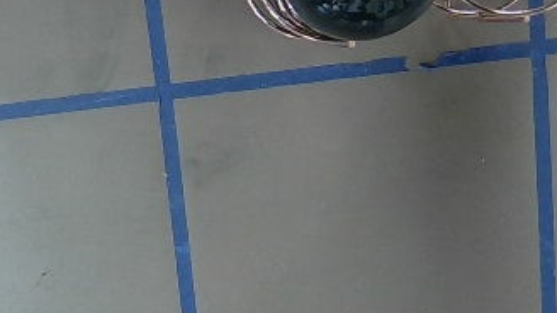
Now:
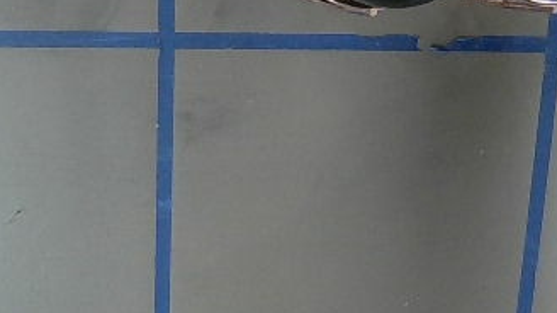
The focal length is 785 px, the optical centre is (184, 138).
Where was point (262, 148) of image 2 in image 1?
[270, 184]
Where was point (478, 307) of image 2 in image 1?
[503, 312]
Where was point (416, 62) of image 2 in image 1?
[407, 81]
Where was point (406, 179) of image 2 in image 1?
[414, 196]
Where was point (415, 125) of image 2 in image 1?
[414, 142]
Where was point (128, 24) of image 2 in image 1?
[125, 82]
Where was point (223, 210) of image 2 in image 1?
[240, 248]
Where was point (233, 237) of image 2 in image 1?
[253, 273]
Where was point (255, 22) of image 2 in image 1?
[247, 64]
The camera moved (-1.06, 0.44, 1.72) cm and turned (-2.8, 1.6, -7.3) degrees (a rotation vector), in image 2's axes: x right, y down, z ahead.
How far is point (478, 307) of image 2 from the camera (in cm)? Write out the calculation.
Same point in image 1: (503, 312)
Lens distortion: small
With the camera's turn undone = (503, 312) rotated by (2.8, -1.6, 7.3) degrees = (453, 307)
Parallax in x = 453 - 478 = -25 px
Pixels from centre = 453 - 184 = 269 px
Depth = (focal length * move right - pixels from centre * move ahead) / parallax = (785 * (-1.06) - 269 * 1.72) / (-25) = (-832.1 - 462.68) / (-25) = -1294.78 / (-25) = 51.8 cm
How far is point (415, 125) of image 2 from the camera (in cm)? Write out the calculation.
Same point in image 1: (414, 142)
Lens distortion: small
With the camera's turn undone = (414, 142) rotated by (2.8, -1.6, 7.3) degrees = (391, 131)
Parallax in x = 391 - 415 = -24 px
Pixels from centre = 391 - 184 = 207 px
Depth = (focal length * move right - pixels from centre * move ahead) / parallax = (785 * (-1.06) - 207 * 1.72) / (-24) = (-832.1 - 356.04) / (-24) = -1188.14 / (-24) = 49.5 cm
